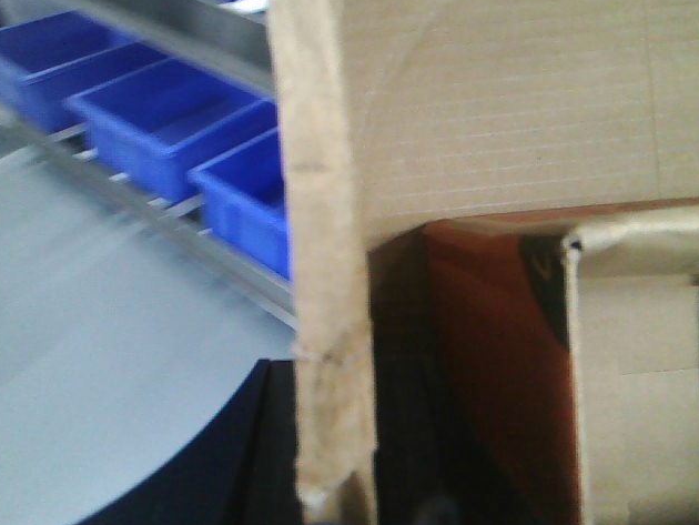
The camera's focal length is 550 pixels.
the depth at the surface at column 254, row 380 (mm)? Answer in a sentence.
The surface at column 254, row 380 is at a depth of 93 mm.
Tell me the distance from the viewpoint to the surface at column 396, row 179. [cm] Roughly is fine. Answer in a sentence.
Along the camera's viewing axis, the surface at column 396, row 179 is 23 cm out.
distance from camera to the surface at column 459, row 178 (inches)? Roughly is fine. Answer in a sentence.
The surface at column 459, row 178 is at a depth of 10 in.
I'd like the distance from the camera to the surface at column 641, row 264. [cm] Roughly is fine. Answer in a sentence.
The camera is separated from the surface at column 641, row 264 by 13 cm.
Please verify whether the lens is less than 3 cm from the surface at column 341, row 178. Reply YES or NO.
NO
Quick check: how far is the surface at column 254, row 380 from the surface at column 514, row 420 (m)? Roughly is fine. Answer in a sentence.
The surface at column 254, row 380 and the surface at column 514, row 420 are 0.07 m apart.
